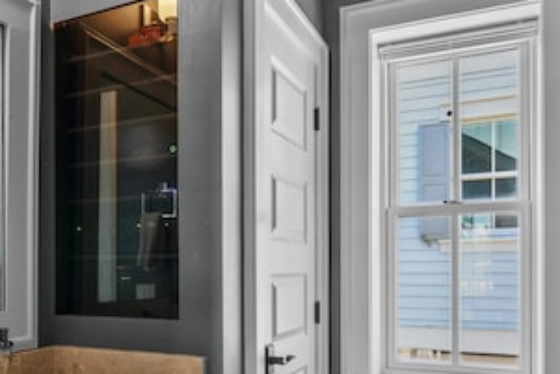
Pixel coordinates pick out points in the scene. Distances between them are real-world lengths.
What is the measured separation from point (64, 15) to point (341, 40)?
1246 millimetres

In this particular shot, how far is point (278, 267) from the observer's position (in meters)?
2.02

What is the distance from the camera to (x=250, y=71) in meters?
1.86

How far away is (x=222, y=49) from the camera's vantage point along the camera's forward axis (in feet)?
5.67

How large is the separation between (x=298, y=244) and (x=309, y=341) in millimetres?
426

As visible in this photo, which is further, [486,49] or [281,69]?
[486,49]

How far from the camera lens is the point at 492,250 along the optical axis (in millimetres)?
2511

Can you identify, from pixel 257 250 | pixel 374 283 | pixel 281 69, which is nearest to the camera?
pixel 257 250

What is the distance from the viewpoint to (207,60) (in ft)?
5.71

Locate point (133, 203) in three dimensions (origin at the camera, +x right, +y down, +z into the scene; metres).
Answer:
(-0.48, 0.06, 1.80)

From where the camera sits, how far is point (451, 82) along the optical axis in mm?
2664

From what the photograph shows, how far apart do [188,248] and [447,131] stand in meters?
1.45

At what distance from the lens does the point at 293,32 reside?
7.49ft

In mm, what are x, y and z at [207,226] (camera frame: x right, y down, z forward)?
(-219, 119, 1673)

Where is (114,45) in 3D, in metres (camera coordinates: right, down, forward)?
(-0.54, -0.45, 1.87)

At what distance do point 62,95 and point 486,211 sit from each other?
5.79 ft

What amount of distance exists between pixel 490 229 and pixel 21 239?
1.88 m

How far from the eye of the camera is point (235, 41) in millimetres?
1817

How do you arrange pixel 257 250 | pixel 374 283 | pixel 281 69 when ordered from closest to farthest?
pixel 257 250 → pixel 281 69 → pixel 374 283

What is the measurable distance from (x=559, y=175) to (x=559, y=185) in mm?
36

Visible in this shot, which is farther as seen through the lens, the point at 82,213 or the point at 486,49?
the point at 486,49

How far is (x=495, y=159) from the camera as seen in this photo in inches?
101

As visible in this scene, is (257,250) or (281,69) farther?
(281,69)
